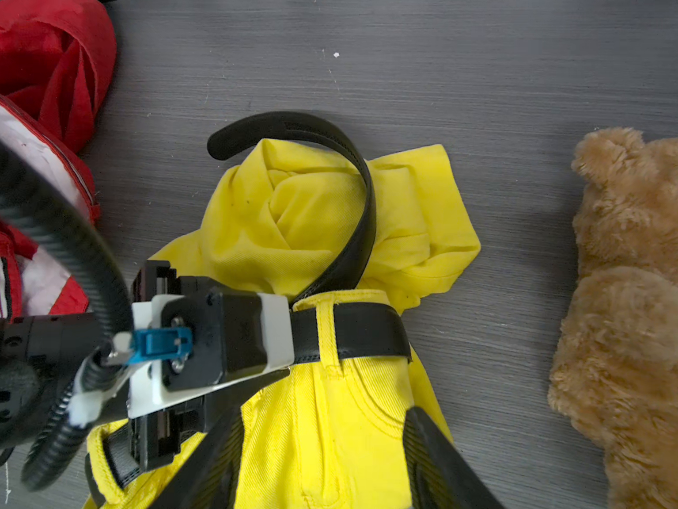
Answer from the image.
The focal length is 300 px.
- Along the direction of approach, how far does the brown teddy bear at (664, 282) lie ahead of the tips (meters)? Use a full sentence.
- In the gripper's forward direction, the gap from the tips to the brown teddy bear at (664, 282) measures 0.102 meters.
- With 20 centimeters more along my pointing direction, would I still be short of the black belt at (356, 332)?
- no
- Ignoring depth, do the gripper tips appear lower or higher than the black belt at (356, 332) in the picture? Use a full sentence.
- The gripper tips are lower in the picture.
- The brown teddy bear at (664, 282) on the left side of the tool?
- no
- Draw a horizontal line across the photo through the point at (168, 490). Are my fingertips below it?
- No.
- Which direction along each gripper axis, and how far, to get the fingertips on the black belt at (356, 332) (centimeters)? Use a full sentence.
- The fingertips will meet the black belt at (356, 332) after a gripper-frame move of 1.5 centimeters right, 3.6 centimeters down and 8.1 centimeters forward.
